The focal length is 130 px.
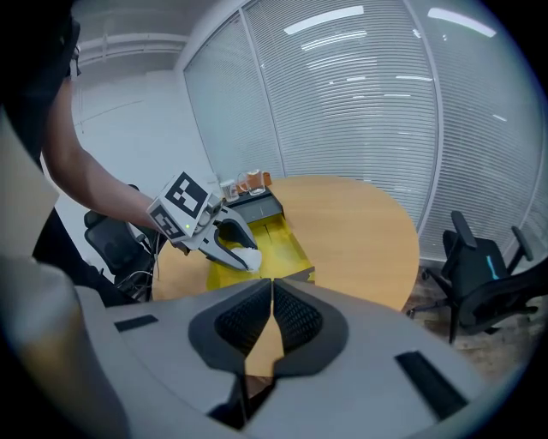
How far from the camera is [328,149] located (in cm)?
80.4

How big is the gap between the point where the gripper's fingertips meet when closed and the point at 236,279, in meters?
0.19

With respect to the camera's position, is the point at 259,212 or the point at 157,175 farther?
the point at 157,175

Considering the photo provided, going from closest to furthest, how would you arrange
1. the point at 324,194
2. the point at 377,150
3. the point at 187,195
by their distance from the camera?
the point at 187,195
the point at 324,194
the point at 377,150

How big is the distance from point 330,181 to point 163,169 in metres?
1.89

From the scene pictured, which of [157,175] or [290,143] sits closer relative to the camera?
[290,143]

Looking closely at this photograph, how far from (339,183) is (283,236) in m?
0.49

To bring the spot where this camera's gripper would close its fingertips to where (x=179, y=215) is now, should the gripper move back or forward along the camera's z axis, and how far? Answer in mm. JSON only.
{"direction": "forward", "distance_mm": 40}

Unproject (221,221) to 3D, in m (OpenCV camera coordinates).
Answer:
(-0.101, 0.008, 0.233)

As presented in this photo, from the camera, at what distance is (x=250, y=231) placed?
274 mm

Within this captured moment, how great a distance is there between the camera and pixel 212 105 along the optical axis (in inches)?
41.97

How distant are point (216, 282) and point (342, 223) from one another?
0.37m

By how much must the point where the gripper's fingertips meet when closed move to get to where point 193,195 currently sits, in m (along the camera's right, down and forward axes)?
(-0.111, -0.086, 0.064)

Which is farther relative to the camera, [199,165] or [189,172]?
[199,165]

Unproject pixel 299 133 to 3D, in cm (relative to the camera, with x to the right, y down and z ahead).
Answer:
(17.9, -61.9, 84.8)

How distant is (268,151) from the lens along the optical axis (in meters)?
1.07

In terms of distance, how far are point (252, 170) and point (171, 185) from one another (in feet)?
4.04

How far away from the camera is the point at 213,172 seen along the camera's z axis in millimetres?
1659

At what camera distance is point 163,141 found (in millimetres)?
1185

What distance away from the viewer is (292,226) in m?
0.40

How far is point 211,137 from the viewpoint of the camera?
52.41 inches

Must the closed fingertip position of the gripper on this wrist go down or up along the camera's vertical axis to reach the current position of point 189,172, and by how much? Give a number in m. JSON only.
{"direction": "up", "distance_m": 0.120}

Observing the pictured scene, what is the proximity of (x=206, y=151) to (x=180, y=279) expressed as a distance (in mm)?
1736

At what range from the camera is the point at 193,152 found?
1459 mm

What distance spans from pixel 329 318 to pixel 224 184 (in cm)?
48.5

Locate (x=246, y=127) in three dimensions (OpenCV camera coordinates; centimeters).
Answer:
(-26.4, -82.9, 103.8)

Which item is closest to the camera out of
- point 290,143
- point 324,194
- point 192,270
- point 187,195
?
point 187,195
